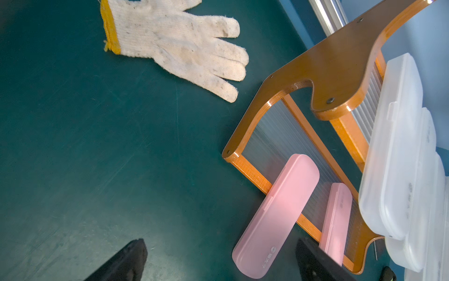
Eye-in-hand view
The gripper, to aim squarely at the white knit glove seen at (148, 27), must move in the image up.
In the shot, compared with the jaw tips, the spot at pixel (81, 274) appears lower.
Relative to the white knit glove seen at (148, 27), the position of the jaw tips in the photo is lower.
